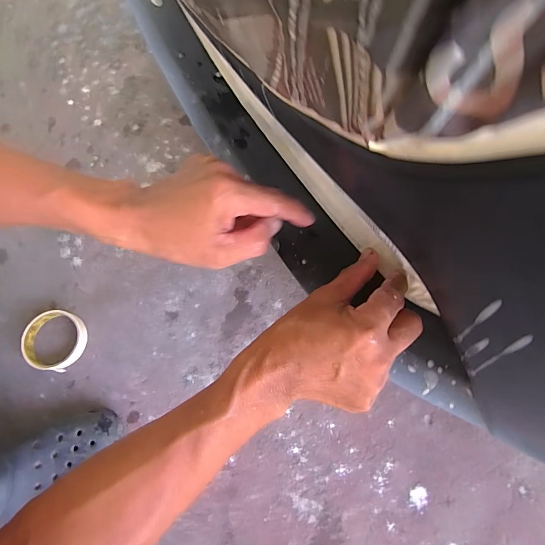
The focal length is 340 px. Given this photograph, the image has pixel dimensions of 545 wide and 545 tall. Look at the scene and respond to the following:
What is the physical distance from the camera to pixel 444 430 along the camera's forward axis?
48.0cm

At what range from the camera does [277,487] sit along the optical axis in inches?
17.97

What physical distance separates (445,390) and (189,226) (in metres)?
0.255

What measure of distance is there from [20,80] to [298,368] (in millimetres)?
826

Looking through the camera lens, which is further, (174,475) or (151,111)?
(151,111)

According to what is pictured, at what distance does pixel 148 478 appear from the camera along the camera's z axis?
0.765ft

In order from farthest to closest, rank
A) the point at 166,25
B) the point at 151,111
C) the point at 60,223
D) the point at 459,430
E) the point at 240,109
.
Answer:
1. the point at 151,111
2. the point at 459,430
3. the point at 166,25
4. the point at 240,109
5. the point at 60,223

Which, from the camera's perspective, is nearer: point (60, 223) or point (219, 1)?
point (219, 1)

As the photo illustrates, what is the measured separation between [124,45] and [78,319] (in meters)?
0.581

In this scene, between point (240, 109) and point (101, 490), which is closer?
point (101, 490)

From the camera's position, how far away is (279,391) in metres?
0.256

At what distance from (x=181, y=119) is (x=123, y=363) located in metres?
0.454

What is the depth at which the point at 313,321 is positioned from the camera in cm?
25.0

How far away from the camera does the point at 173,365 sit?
0.502m

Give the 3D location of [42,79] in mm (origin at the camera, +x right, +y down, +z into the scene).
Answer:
(-463, -389, 677)

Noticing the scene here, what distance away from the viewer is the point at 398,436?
0.476 m

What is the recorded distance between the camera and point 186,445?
0.240m

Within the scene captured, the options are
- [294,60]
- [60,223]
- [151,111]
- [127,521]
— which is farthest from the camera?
[151,111]

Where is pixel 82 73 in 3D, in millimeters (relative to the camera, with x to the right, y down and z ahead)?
(-386, -404, 681)

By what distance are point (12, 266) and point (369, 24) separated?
64.8 cm

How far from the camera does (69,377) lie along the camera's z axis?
1.632ft

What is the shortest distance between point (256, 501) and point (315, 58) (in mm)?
505

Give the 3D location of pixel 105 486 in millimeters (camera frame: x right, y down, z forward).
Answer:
(-115, 147, 230)
